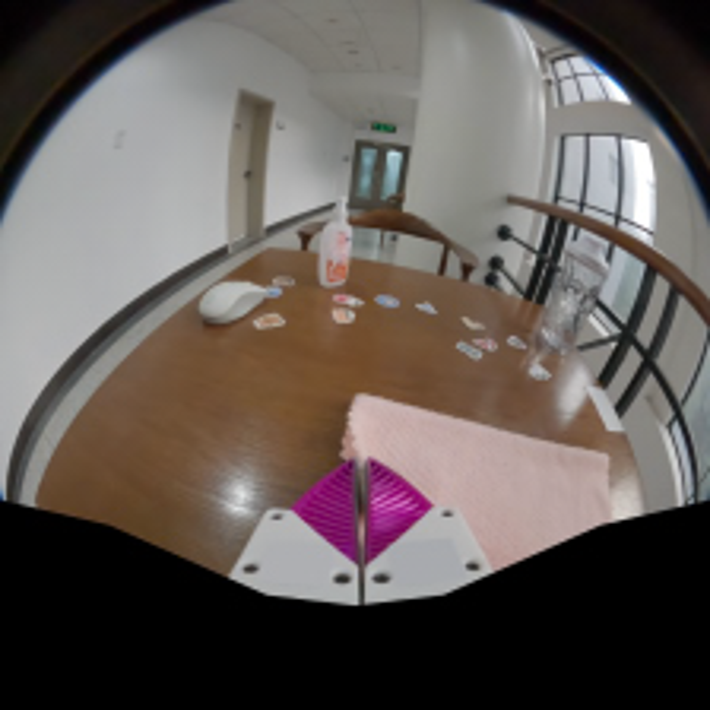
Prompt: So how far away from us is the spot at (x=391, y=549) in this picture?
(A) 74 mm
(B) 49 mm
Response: (A) 74 mm

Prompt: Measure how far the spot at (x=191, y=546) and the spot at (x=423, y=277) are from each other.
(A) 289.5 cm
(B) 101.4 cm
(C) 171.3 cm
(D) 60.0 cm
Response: (D) 60.0 cm

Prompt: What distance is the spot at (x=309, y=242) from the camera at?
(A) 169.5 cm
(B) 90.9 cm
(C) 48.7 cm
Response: (B) 90.9 cm

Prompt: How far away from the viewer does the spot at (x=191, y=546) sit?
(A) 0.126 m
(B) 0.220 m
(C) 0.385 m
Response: (A) 0.126 m

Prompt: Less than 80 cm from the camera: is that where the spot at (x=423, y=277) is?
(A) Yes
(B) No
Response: (A) Yes

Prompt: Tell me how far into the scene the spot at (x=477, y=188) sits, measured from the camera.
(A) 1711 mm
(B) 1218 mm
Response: (B) 1218 mm

